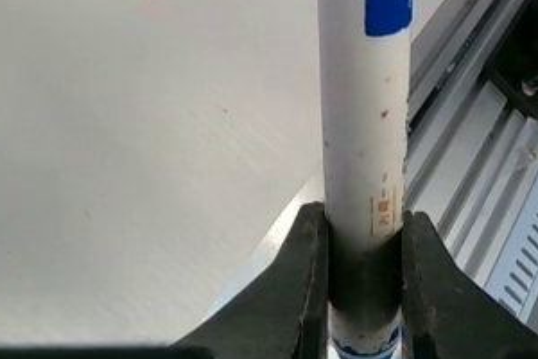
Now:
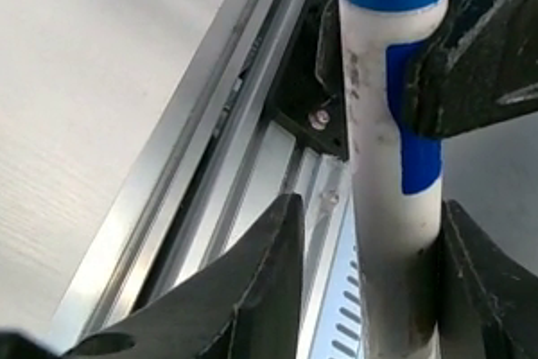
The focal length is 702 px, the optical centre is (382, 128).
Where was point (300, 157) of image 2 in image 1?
[507, 116]
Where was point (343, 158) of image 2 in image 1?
out of view
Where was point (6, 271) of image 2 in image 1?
[276, 146]
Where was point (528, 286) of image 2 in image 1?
on the gripper
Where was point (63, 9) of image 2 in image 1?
out of view
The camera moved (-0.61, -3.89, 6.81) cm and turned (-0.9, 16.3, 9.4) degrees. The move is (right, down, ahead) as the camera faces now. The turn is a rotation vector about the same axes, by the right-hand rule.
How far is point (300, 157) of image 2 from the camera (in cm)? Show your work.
Match in image 1: (507, 116)
Lens distortion: small
With the camera's turn undone = (507, 116) rotated by (0.9, -16.3, -9.4) degrees = (302, 101)
Disparity in y = 101 − 157 = -56 px
Pixels from centre = 101 − 128 = -27 px
Depth = (focal length × move down − pixels from centre × move ahead) ÷ disparity = (702 × (-3.89) − (-27) × 6.81) ÷ (-56) = (-2730.78 − (-183.87)) ÷ (-56) = -2546.91 ÷ (-56) = 45.5 cm
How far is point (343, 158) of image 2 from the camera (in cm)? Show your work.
Match in image 1: out of view, so can't triangulate
Depth ≈ 47.8 cm
